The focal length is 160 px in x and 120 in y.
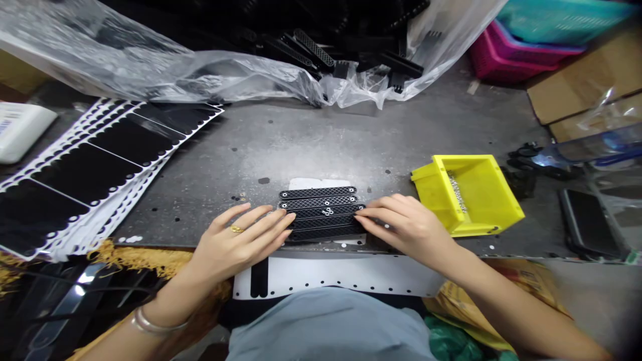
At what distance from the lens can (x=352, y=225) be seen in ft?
0.849

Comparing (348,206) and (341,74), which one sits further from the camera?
(341,74)

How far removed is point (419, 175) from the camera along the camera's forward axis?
304 mm

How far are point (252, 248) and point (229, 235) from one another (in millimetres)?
34

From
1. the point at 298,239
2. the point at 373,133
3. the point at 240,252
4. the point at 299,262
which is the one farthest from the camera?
the point at 373,133

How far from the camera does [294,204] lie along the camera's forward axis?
26.4 cm

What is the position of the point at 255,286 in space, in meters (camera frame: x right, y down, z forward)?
(-0.115, 0.266, 0.305)

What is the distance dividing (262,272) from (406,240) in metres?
0.286

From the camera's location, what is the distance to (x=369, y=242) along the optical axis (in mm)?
285

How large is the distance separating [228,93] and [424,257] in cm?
50.2

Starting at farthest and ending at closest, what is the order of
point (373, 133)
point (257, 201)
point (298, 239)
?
1. point (373, 133)
2. point (257, 201)
3. point (298, 239)

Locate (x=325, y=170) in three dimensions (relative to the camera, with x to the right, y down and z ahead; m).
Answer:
(0.022, -0.029, 0.328)

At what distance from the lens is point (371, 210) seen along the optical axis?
0.716 ft

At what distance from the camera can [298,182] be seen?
31.2 cm

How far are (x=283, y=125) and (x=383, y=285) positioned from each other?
48.9 cm

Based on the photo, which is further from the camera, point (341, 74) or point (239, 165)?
point (341, 74)

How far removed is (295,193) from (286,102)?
0.300 m

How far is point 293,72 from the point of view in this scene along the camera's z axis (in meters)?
0.308

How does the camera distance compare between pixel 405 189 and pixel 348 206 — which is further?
pixel 405 189

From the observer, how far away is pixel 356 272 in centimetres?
32.9

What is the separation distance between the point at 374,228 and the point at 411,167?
0.734 feet

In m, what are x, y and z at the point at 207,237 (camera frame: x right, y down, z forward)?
(-0.126, 0.086, 0.188)

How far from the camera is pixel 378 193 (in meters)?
0.320
